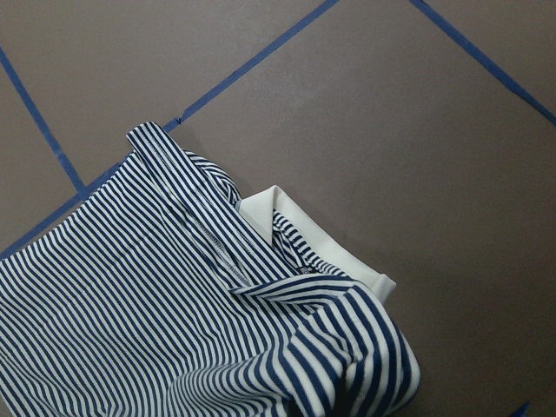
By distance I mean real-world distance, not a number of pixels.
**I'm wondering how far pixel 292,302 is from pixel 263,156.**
14.7 centimetres

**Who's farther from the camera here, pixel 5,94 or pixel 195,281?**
pixel 5,94

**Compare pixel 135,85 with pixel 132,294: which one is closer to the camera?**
pixel 132,294

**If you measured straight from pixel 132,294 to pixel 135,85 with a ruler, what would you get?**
23.1 centimetres

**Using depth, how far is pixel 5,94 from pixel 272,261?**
39.1 centimetres

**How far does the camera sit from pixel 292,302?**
33.3 centimetres

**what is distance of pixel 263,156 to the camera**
39.7 centimetres

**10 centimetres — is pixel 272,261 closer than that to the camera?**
no

